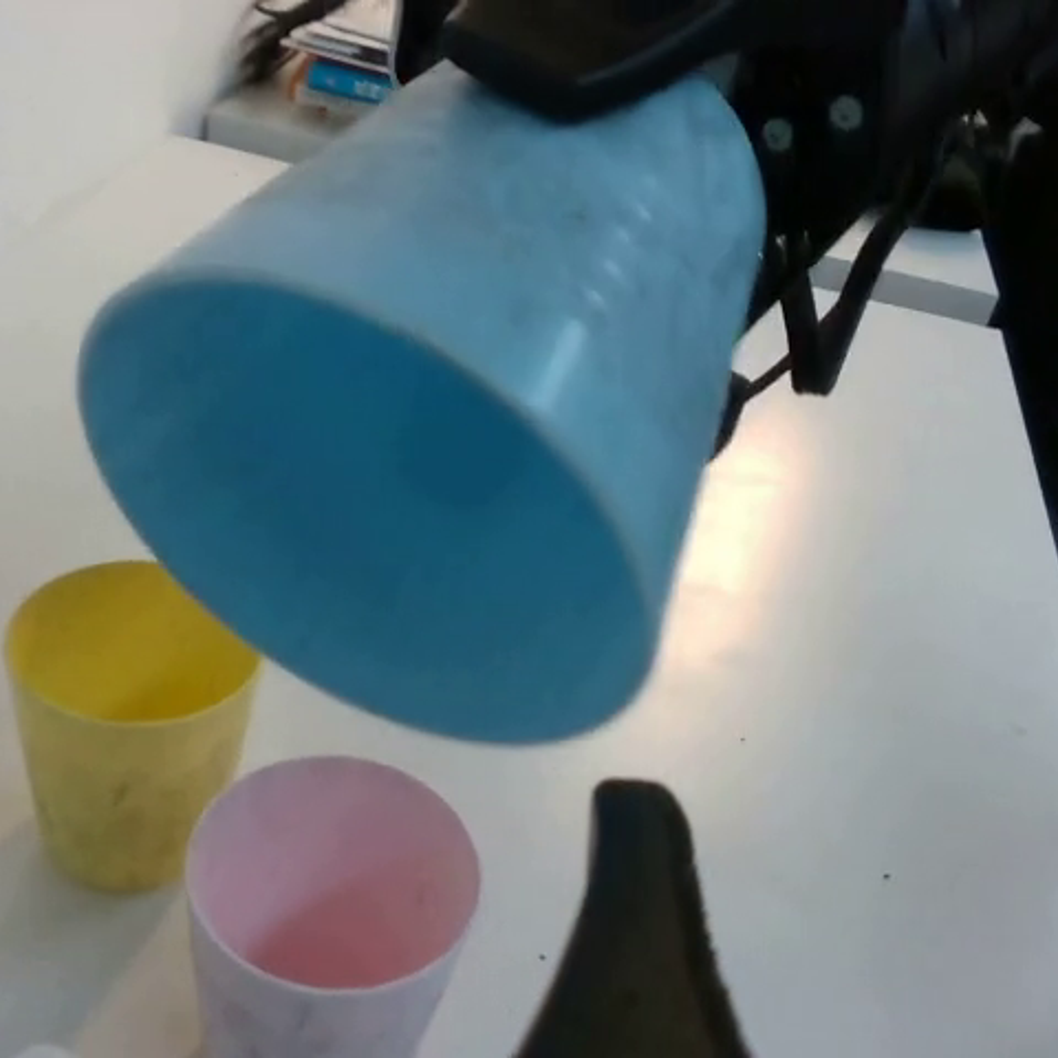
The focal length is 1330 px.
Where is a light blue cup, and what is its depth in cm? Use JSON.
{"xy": [402, 417], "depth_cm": 24.4}
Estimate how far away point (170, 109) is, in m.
1.076
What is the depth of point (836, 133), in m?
0.246
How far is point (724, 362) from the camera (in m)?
0.213
